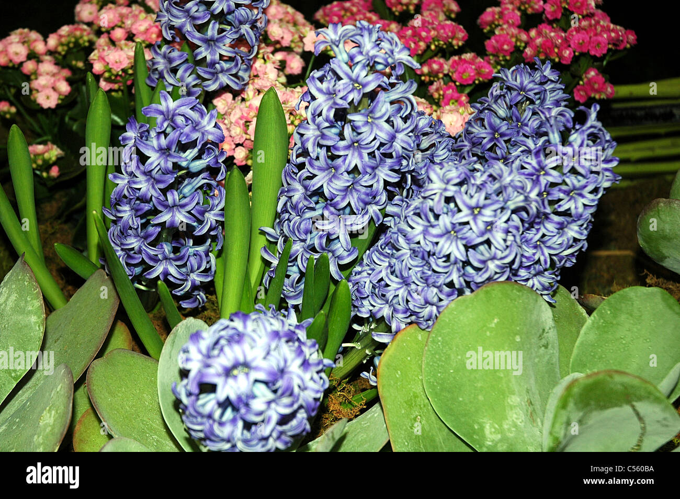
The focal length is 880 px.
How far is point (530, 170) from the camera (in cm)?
46.3
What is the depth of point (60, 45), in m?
0.720
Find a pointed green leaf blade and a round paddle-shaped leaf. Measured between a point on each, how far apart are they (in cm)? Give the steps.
Pointed green leaf blade: at (267, 177), depth ≈ 52.8 cm
Round paddle-shaped leaf: at (494, 366), depth ≈ 46.3 cm
Difference across the image ≈ 16.3 cm
Depth difference = 52.8 − 46.3 = 6.5 cm
Distance = √(difference across the image² + depth difference²) = √(16.3² + 6.5²) = 17.5 cm
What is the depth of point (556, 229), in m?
0.473
